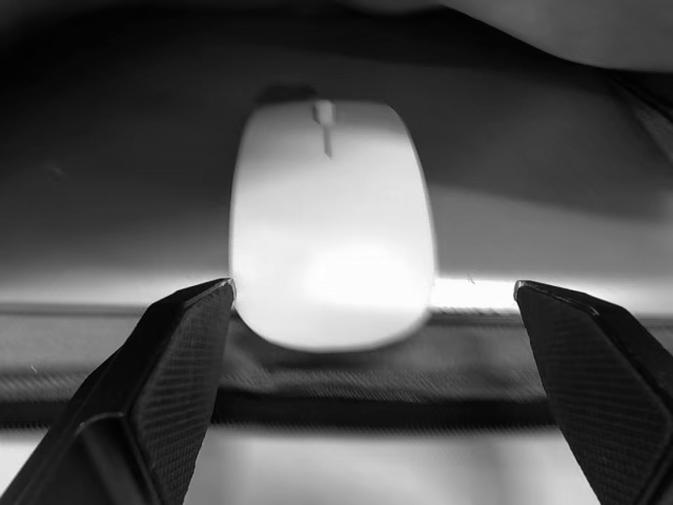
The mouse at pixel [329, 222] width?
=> 5.4 cm
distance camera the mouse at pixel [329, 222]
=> 10.8 cm
